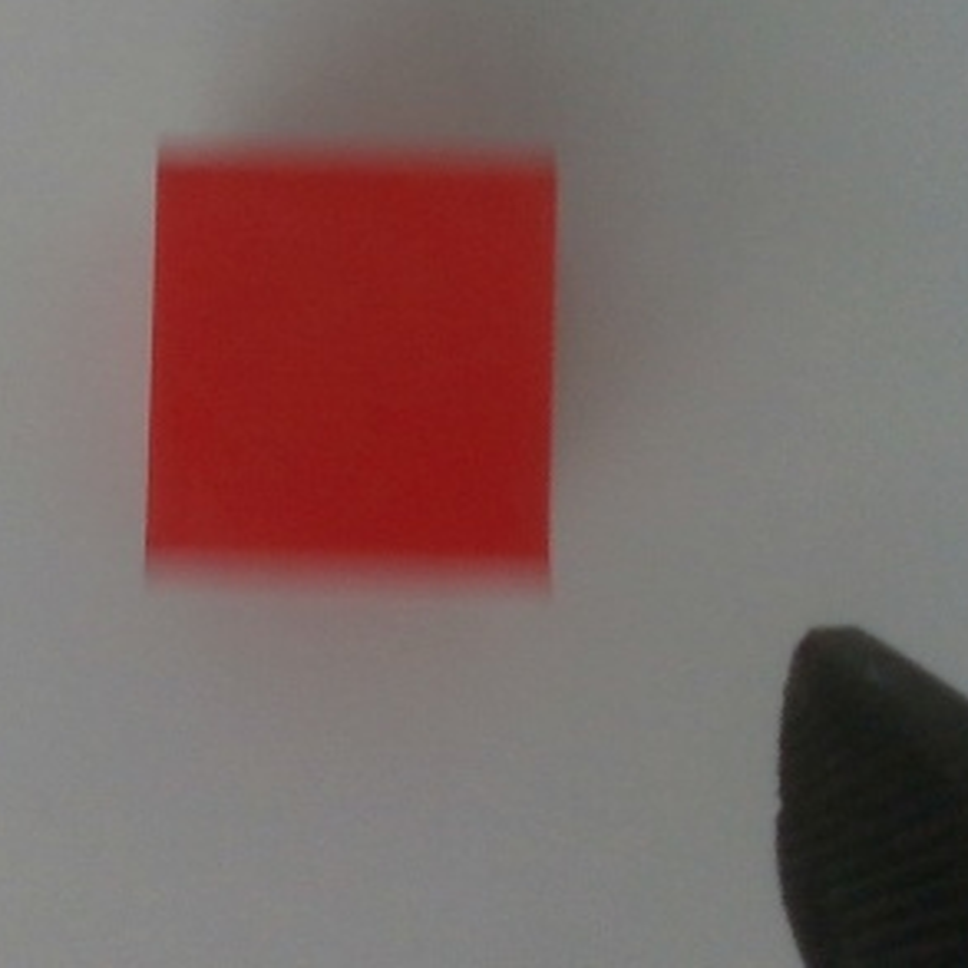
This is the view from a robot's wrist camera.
Query: need width of the red cube
Give it in mm. A rough figure will do. Answer in JSON.
Result: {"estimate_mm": 49}
